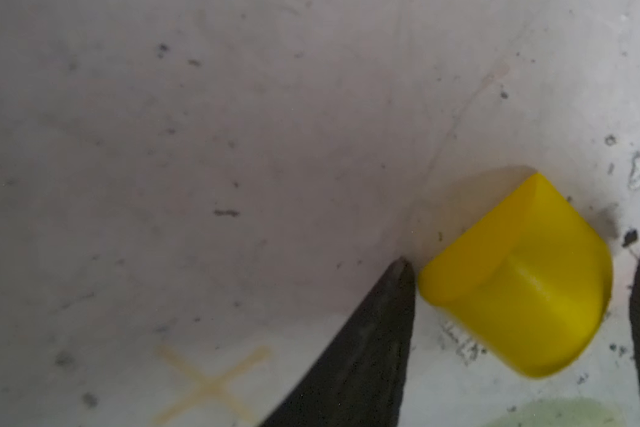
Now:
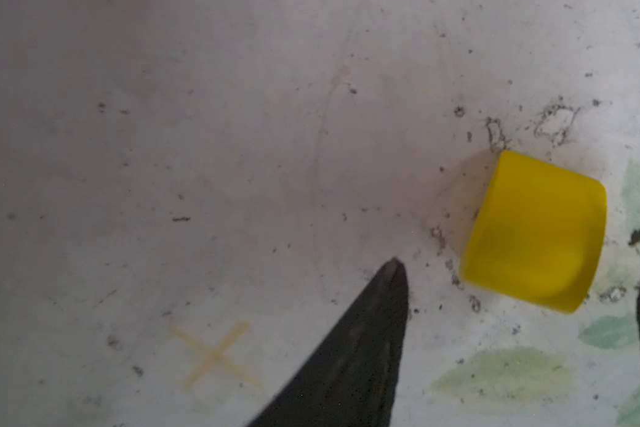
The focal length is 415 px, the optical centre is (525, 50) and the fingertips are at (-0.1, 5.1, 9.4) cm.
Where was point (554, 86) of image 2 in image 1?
out of view
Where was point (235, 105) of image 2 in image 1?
[352, 84]
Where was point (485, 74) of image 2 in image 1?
out of view
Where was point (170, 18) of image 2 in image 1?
out of view
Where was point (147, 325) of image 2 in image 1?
[127, 342]
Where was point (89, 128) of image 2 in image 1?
[132, 74]
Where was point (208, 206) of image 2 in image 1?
[270, 202]
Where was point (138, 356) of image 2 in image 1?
[97, 381]
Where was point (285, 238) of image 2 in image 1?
[357, 253]
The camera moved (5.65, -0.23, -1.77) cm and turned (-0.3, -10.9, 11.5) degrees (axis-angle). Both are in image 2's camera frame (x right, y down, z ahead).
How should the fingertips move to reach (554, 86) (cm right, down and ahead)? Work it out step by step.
In image 1: out of view, so can't triangulate
Depth ≈ 10.4 cm
Right of the camera = (x − centre x) × depth ÷ focal length = (554 − 525) × 10.4 ÷ 415 = 0.7 cm
Down from the camera = (y − centre y) × depth ÷ focal length = (86 − 50) × 10.4 ÷ 415 = 0.9 cm
Offset = (right, down, depth) − fingertips = (0.7, 0.9, 10.4) − (-0.1, 5.1, 9.4) = (0.8, -4.2, 1.0) cm
Is that point where the fingertips would close? no
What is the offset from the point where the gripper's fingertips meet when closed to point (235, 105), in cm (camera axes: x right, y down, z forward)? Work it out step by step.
In image 1: (352, 84)
Lens distortion: small
Without the rotation = (352, 84) rotated by (0.3, 10.9, -11.5) degrees = (448, 104)
Disparity in x = 448 − 235 = 213 px
Pixels from centre = 448 − 525 = -77 px
Depth = (focal length × move right − pixels from centre × move ahead) ÷ disparity = (415 × 5.65 − (-77) × (-1.77)) ÷ 213 = (2344.75 − 136.29) ÷ 213 = 2208.46 ÷ 213 = 10.4 cm
Right of the camera = (x − centre x) × depth ÷ focal length = (235 − 525) × 10.4 ÷ 415 = -7.3 cm
Down from the camera = (y − centre y) × depth ÷ focal length = (105 − 50) × 10.4 ÷ 415 = 1.4 cm
Offset = (right, down, depth) − fingertips = (-7.3, 1.4, 10.4) − (-0.1, 5.1, 9.4) = (-7.2, -3.7, 1.0) cm
Is that point where the fingertips would close? no
